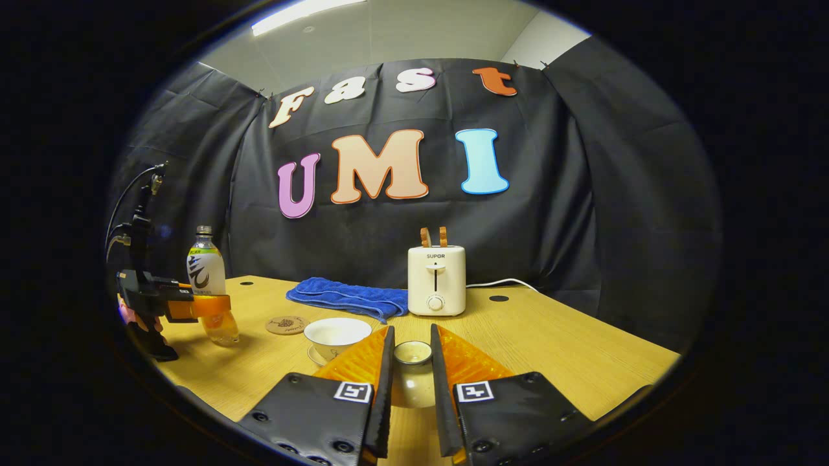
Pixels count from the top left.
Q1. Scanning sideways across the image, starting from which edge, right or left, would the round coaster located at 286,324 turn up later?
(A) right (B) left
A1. (A) right

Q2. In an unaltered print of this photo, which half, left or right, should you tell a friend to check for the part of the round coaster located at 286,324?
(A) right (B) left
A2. (B) left

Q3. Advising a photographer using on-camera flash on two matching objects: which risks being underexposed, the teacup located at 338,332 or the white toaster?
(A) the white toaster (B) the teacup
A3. (A) the white toaster

